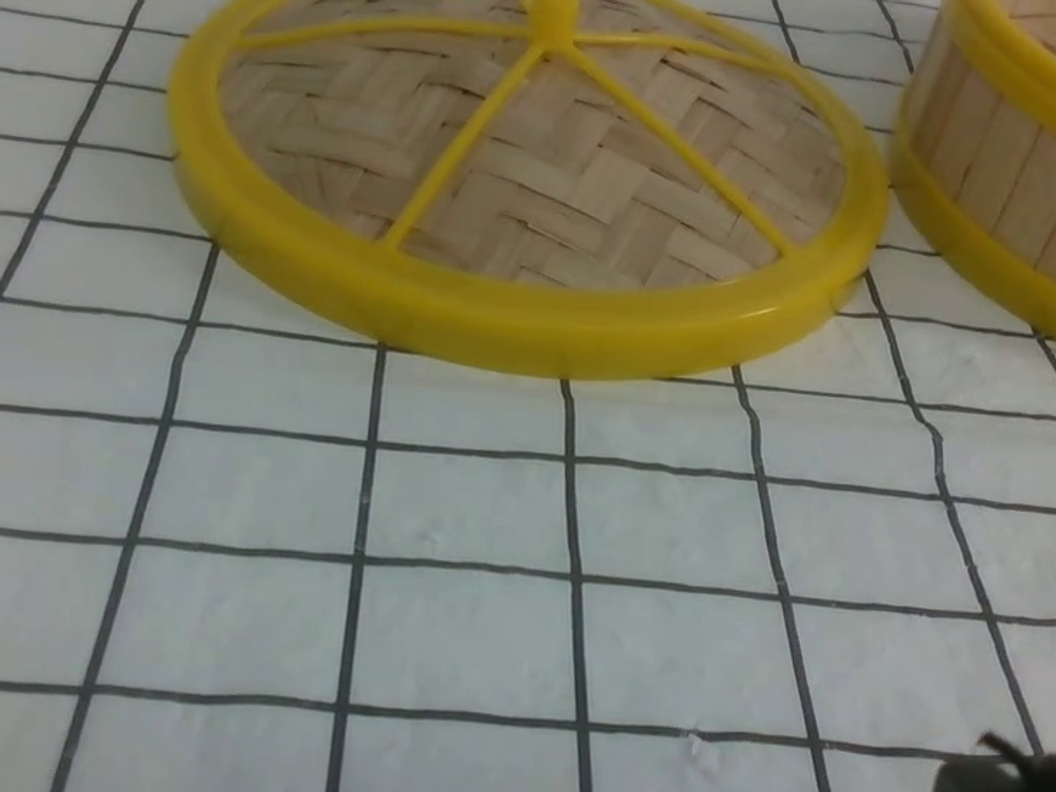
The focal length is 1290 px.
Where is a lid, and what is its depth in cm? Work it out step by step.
Position in the image: (540, 147)
Endpoints: (189, 188), (885, 188)
Size in pixels = 885 − 189 = 696 px
Physical size ≈ 20.4 cm
Distance from the camera = focal length × physical size ÷ size in pixels = 1290 × 20.4 ÷ 696 = 37.8 cm
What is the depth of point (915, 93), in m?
0.41
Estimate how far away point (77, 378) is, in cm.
29.9
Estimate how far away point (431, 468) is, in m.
0.30
